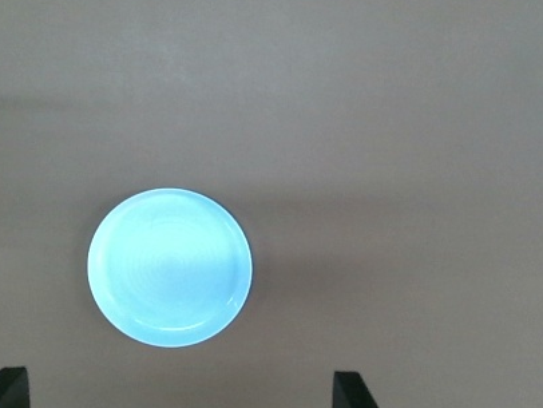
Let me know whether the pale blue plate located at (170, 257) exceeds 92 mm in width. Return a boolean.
true
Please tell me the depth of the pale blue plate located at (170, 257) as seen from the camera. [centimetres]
60
